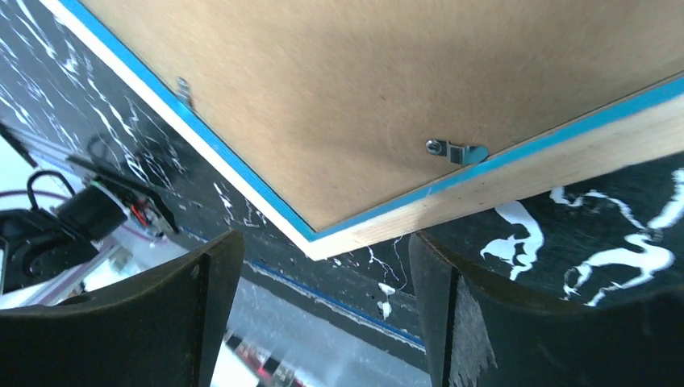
Between the point at <464, 188> and the point at <613, 84>, the more distant from the lens is the point at <464, 188>.
The Euclidean distance from the point at <315, 64> to the point at <464, 188> measures 0.076 metres.
The estimated depth of the point at <534, 145> from the camera is 0.112 metres.
